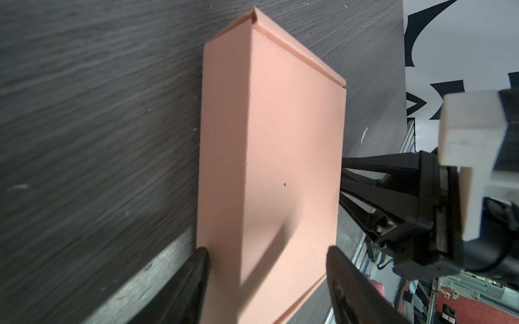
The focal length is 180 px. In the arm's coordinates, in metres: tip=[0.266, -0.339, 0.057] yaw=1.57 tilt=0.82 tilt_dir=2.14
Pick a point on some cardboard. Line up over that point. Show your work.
Cardboard: at (274, 95)
Where the gripper would land: (264, 259)
Gap right in the picture ≈ 0.002 m
Gap up in the picture ≈ 0.078 m
Picture right, in the arm's axes = (cos(yaw), sin(yaw)) = (cos(1.57), sin(1.57)) = (0.001, 1.000)
Picture up, in the arm's axes = (-sin(yaw), cos(yaw)) = (-1.000, 0.001)
Move = gap right · picture right + gap up · picture up = 0.002 · (0.001, 1.000) + 0.078 · (-1.000, 0.001) = (-0.078, 0.002) m
Target = tip + move = (0.266, -0.339) + (-0.078, 0.002) = (0.188, -0.337) m
Length of the move = √((-0.078)² + 0.002²) = 0.078 m
Lined up before the move (within 0.02 m)? 0.078 ≥ 0.02, so no
